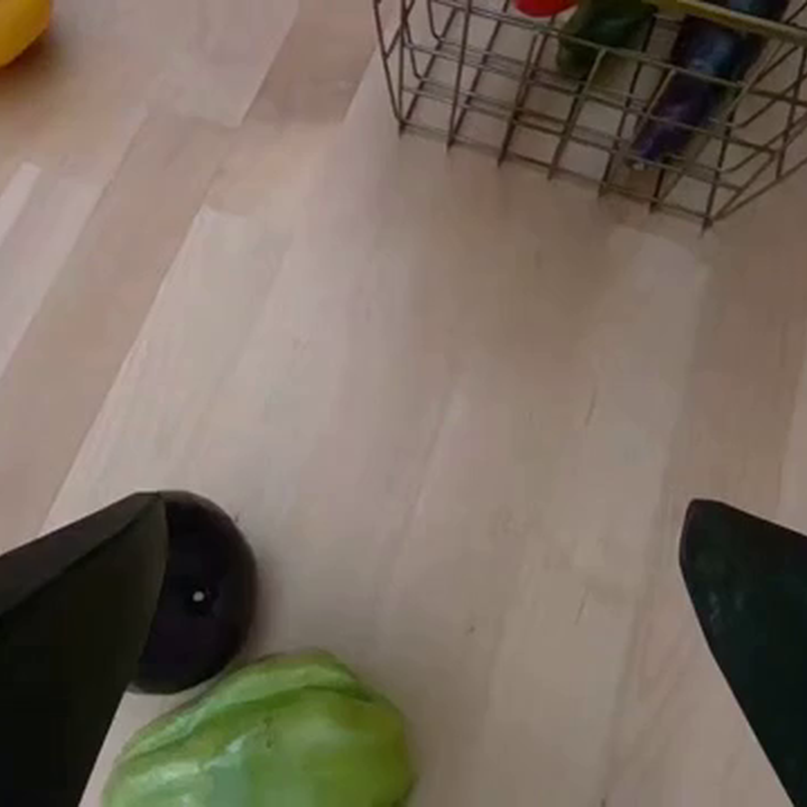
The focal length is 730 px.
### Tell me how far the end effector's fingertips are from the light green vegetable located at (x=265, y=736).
Something like 138 millimetres.

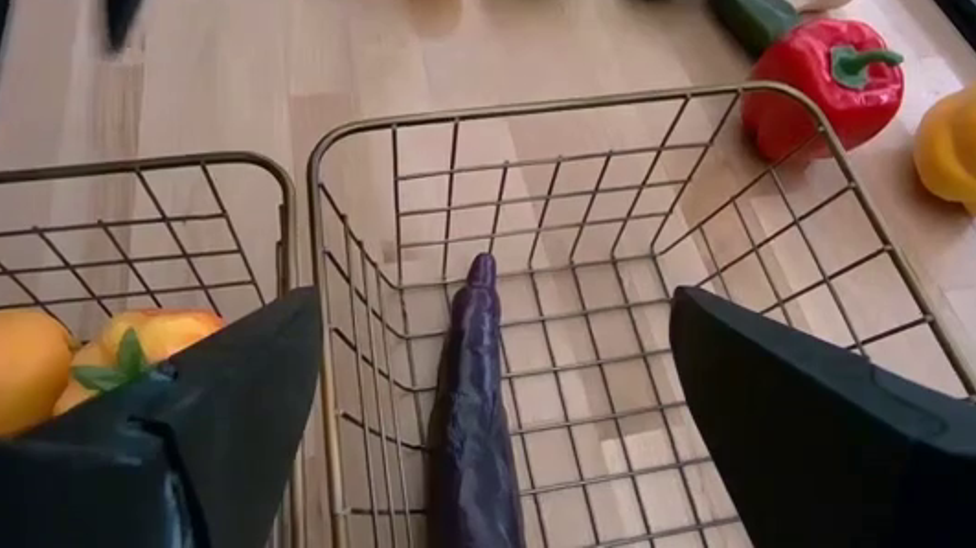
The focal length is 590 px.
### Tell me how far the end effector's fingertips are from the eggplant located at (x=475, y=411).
Something like 176 millimetres.

